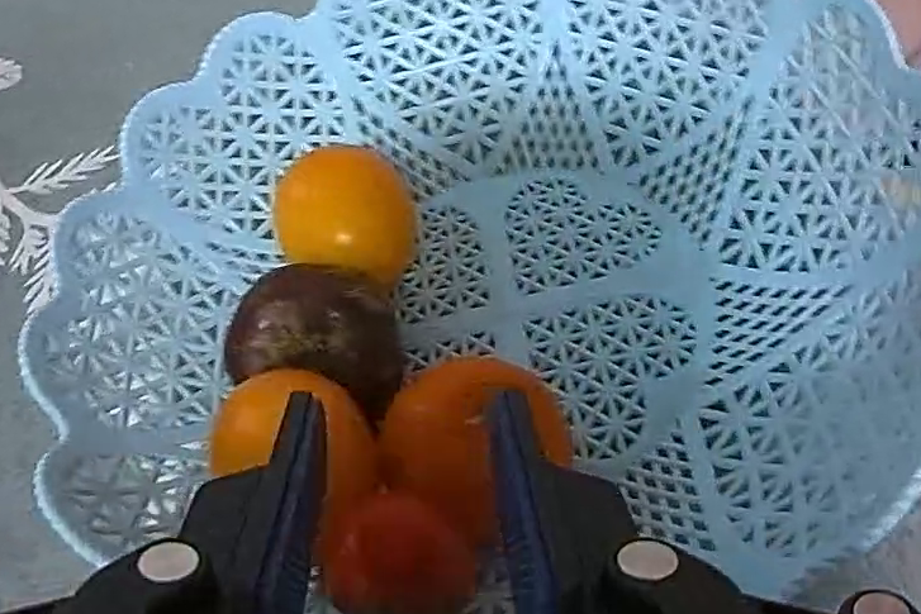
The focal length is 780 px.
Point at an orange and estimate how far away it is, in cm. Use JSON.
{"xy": [340, 205], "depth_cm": 19.7}
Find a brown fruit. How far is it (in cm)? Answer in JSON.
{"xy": [319, 319], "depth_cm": 17.5}
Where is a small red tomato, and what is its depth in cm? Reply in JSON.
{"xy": [397, 571], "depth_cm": 11.9}
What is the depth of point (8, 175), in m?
0.313
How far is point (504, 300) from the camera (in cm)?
20.0
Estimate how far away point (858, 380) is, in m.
0.128
